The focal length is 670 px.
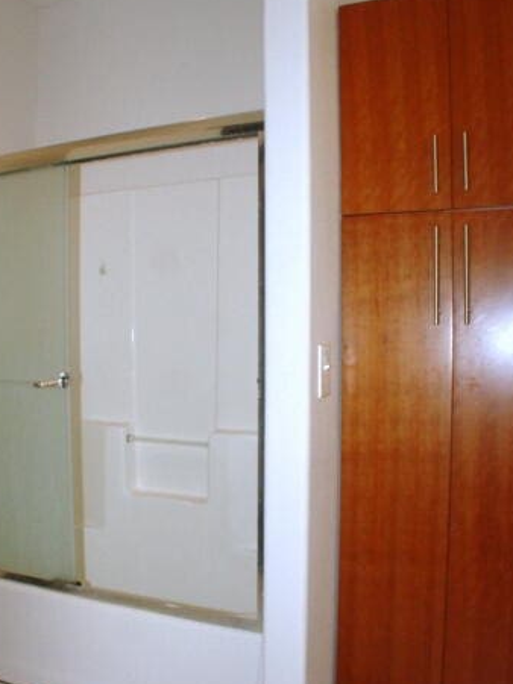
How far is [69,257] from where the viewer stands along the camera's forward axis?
2207 mm

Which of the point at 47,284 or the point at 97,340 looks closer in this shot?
the point at 47,284

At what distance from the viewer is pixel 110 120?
293cm

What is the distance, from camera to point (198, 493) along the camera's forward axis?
281cm

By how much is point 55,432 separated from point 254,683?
40.1 inches

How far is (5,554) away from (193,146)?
4.91 ft

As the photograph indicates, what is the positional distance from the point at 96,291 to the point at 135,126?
74cm

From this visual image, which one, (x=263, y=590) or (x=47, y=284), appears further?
(x=47, y=284)

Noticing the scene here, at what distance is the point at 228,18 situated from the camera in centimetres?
271

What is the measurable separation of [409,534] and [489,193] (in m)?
0.93

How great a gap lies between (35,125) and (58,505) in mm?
1793

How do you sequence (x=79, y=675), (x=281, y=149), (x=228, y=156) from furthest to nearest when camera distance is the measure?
(x=228, y=156) → (x=79, y=675) → (x=281, y=149)

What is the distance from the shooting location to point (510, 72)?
1.76 m

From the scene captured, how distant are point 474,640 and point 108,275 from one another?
2068mm

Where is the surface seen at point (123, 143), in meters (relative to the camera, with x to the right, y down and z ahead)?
(-0.40, -0.59, 1.99)

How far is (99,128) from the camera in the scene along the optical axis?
9.67ft

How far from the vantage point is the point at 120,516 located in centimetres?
280

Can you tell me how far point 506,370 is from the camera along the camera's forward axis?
1773mm

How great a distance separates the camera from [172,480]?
2.87 metres

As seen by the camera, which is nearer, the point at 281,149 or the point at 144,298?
the point at 281,149

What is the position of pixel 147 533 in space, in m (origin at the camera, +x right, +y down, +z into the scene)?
(-0.46, 0.81, 2.76)

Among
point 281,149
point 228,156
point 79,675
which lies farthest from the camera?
point 228,156

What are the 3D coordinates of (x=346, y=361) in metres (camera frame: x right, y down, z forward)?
(0.25, 0.06, 1.89)
